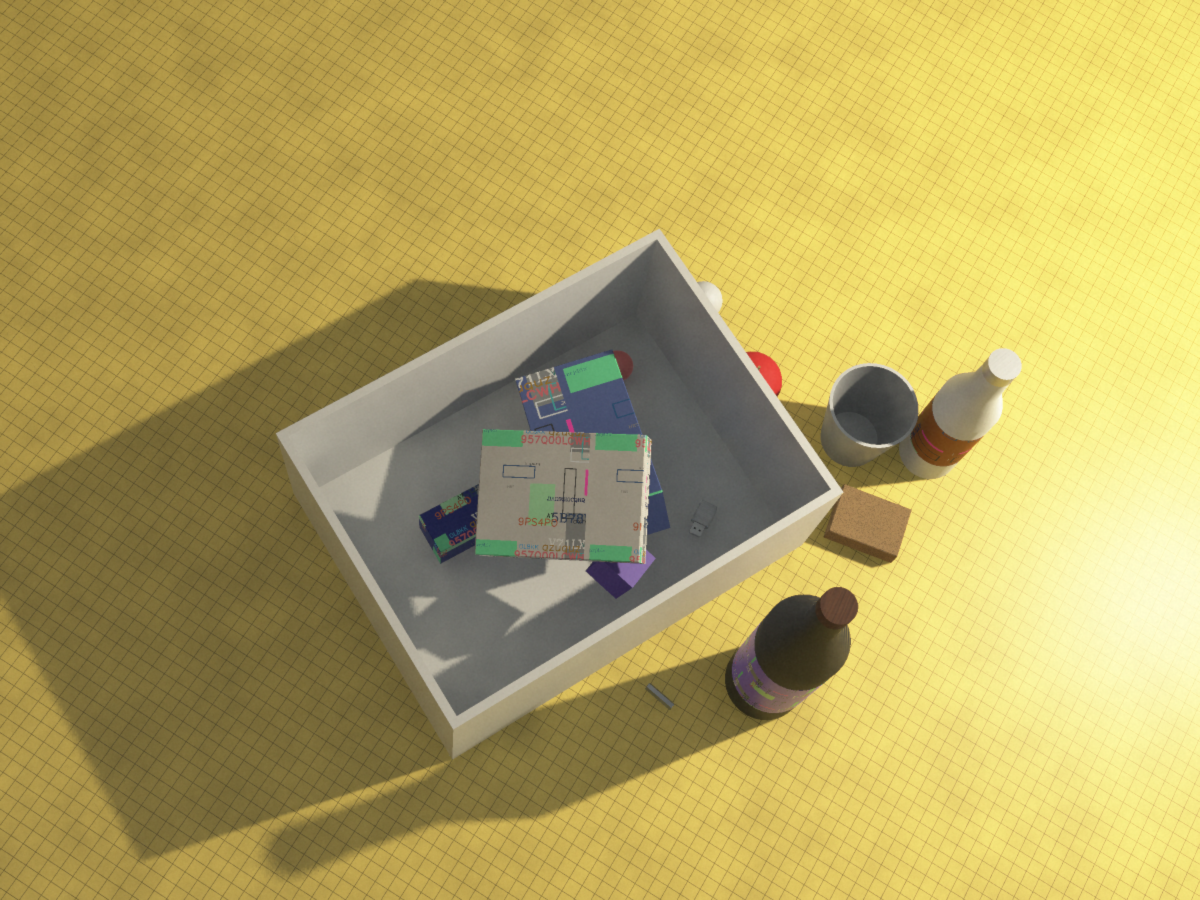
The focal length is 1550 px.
[request] Say the depth of the bottle at [959, 416]. Use m. Digits only.
[reply] 1.43
[request] What's the distance from my viewpoint to pixel [316, 449]? Use m. Digits only.
[reply] 1.40
[request] Could you estimate how far the cup at [867, 414] is from the camera? Use m. Digits only.
[reply] 1.57
[request] Would pixel [176, 654] be more than 2 metres from the camera in this shot?
[reply] no
[request] depth from camera for pixel [643, 582]
Use m. Digits only.
[reply] 1.50
[request] distance the cup at [867, 414] and pixel [176, 654]
Use m. Digits only.
[reply] 0.72
[request] Depth estimate for pixel [1132, 843], please. Use m. Digits only.
[reply] 1.46
